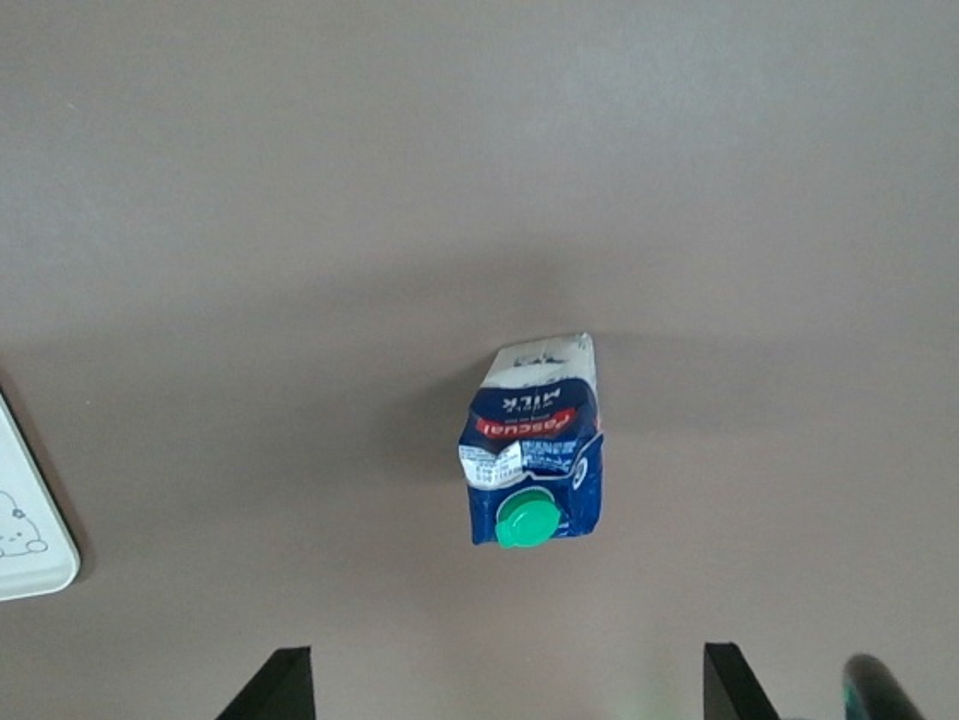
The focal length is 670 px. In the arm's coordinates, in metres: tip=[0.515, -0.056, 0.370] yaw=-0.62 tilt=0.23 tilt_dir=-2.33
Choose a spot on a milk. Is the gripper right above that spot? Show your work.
Milk: at (533, 448)
Spot straight below the gripper: (546, 341)
Error right in the picture ≈ -0.002 m
Error up in the picture ≈ -0.019 m
Picture right, in the arm's axes = (cos(yaw), sin(yaw)) = (cos(-0.62), sin(-0.62)) = (0.814, -0.581)
Picture up, in the arm's axes = (-sin(yaw), cos(yaw)) = (0.581, 0.814)
Move = error right × picture right + error up × picture up = -0.002 × (0.814, -0.581) + (-0.019) × (0.581, 0.814) = (-0.013, -0.014) m
Goal = tip + move = (0.515, -0.056) + (-0.013, -0.014) = (0.502, -0.070) m
Length of the move = √((-0.013)² + (-0.014)²) = 0.019 m
Lined up (within 0.02 m)? 0.019 < 0.02, so yes
